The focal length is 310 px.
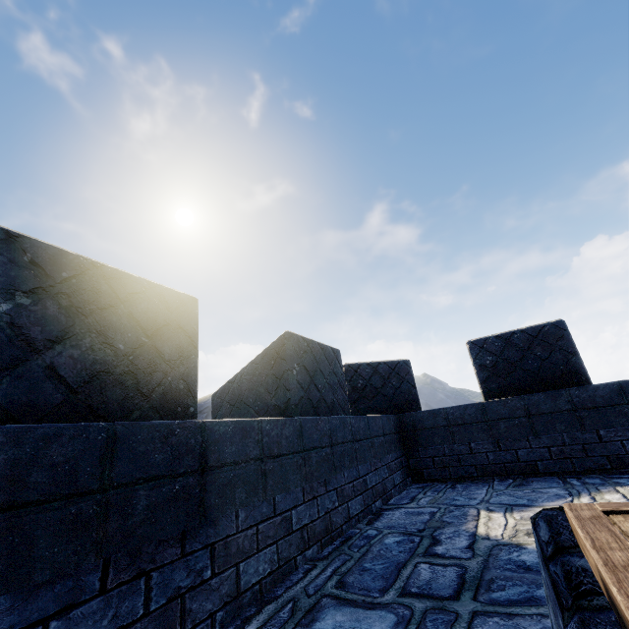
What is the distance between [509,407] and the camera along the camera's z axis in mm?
4434

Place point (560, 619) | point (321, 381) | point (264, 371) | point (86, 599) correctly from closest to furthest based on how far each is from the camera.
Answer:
point (86, 599) < point (560, 619) < point (264, 371) < point (321, 381)

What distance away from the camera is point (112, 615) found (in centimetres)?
126

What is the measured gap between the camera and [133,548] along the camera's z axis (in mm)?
1384

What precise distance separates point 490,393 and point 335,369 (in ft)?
8.27

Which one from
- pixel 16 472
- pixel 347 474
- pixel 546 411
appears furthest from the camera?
pixel 546 411

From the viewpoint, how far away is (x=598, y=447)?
3883 millimetres

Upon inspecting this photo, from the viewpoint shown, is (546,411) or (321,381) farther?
(546,411)

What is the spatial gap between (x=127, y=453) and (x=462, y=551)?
2.21m

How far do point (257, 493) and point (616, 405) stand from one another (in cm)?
450

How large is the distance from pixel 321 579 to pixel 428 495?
7.86ft

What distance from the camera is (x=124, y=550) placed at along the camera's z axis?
1.35m

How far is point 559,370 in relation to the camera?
14.7 ft

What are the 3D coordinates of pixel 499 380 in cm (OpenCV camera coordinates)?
(283, 102, 481)

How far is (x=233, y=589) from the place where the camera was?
1.74m

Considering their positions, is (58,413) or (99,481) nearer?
(99,481)

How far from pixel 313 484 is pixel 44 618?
185 centimetres

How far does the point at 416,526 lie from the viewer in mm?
2799

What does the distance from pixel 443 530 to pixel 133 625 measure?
2.29 meters

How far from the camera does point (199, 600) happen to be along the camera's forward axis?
61.6 inches

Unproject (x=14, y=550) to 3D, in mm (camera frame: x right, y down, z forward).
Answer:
(-1024, 806, 1072)

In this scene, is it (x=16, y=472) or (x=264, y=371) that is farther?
(x=264, y=371)

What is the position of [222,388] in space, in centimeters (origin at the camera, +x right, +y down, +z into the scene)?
(-111, 90, 380)
